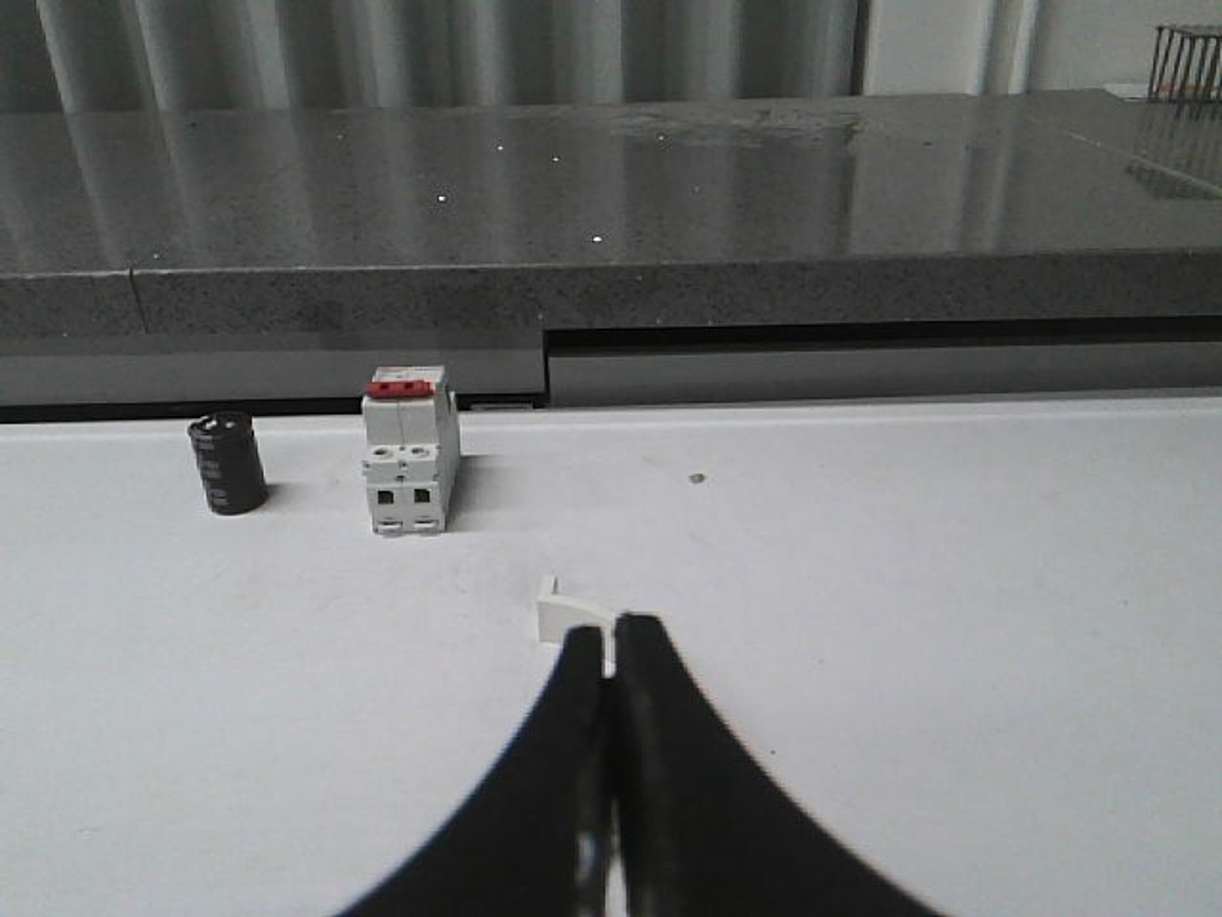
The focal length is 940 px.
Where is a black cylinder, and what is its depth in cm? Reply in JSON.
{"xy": [222, 438], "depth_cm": 46.8}
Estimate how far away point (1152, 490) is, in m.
0.489
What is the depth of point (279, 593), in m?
0.429
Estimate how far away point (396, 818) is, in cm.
31.8
